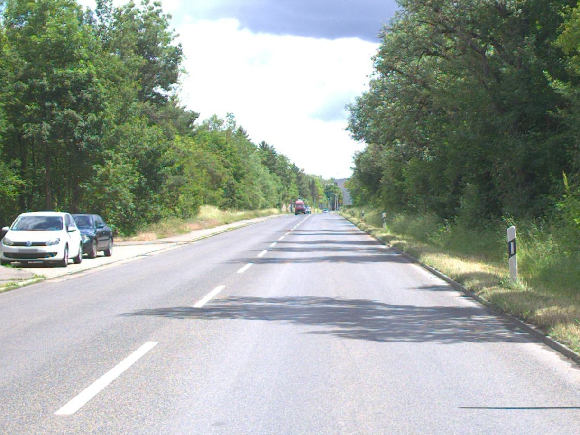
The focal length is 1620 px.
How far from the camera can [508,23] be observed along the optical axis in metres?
43.8

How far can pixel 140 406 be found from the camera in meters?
12.0

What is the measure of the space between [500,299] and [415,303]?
1.53m

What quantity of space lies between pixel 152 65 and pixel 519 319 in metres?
59.5

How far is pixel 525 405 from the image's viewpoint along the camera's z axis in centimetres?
1236

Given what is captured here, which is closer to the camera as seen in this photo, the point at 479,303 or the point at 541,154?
the point at 479,303

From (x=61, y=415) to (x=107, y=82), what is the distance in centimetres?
6476

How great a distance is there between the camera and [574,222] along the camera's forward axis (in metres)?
40.1

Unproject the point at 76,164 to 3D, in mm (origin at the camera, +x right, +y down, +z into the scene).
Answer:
(-10286, -2546, 78853)

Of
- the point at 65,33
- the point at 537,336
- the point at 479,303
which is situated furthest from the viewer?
the point at 65,33

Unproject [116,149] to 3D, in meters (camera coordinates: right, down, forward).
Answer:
(-8.10, -3.17, 76.16)

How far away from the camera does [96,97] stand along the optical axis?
74.8m

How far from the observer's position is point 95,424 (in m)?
11.0

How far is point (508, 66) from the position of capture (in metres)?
44.8

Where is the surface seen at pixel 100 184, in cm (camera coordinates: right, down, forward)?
(-873, -150, 7528)

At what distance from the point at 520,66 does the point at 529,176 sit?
3.02m

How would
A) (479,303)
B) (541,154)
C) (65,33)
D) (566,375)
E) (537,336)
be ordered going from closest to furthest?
1. (566,375)
2. (537,336)
3. (479,303)
4. (541,154)
5. (65,33)

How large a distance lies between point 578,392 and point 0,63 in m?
65.7

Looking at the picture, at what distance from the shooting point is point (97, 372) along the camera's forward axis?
47.4 feet

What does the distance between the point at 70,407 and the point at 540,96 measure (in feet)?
102

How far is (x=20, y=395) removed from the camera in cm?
1293

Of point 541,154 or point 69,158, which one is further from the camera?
point 69,158

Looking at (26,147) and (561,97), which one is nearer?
(561,97)
